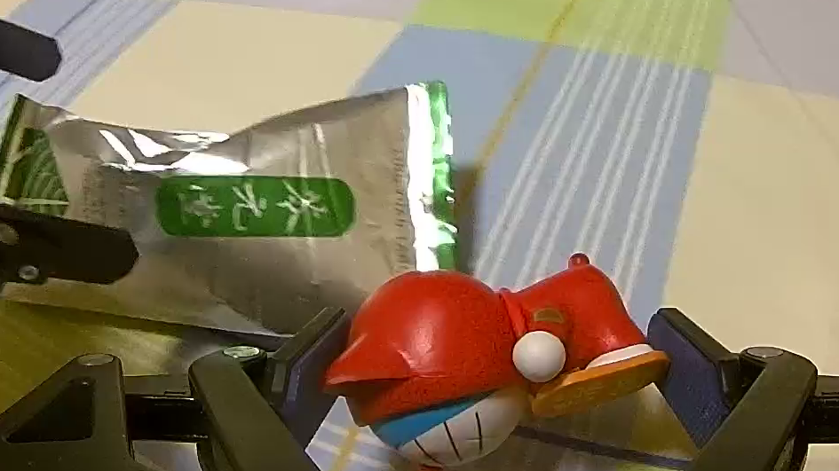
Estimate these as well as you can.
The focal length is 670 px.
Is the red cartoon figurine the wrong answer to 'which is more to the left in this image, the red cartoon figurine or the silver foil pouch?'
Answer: yes
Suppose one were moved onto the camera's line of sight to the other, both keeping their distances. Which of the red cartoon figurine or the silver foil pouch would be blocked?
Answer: the silver foil pouch
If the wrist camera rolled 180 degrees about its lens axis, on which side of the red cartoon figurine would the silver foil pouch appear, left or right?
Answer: right
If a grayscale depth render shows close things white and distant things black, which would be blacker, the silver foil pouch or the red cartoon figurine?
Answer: the silver foil pouch
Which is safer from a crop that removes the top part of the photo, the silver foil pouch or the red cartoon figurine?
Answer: the red cartoon figurine
